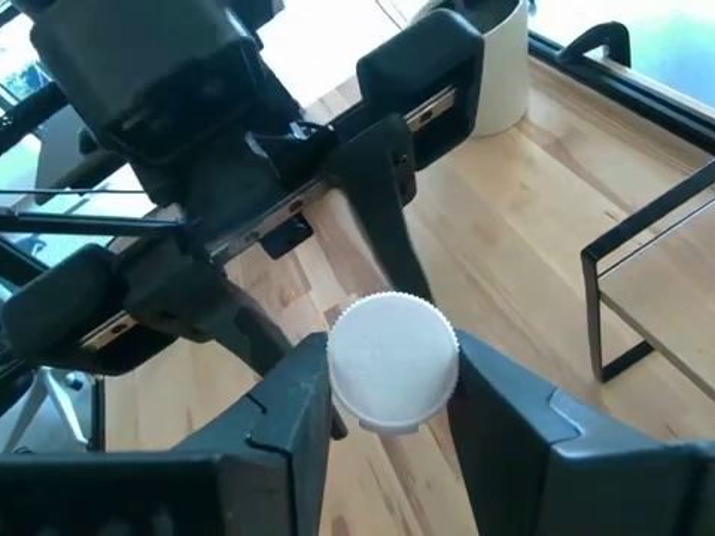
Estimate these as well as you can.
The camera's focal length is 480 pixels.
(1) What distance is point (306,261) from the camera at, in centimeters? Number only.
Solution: 61.0
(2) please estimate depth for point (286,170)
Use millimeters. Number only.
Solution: 162
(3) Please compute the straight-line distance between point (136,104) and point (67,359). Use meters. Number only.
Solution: 0.090
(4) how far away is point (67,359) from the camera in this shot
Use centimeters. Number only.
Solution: 16.0
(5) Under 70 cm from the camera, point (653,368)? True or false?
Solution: true
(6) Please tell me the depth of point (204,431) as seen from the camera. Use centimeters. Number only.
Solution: 6.3
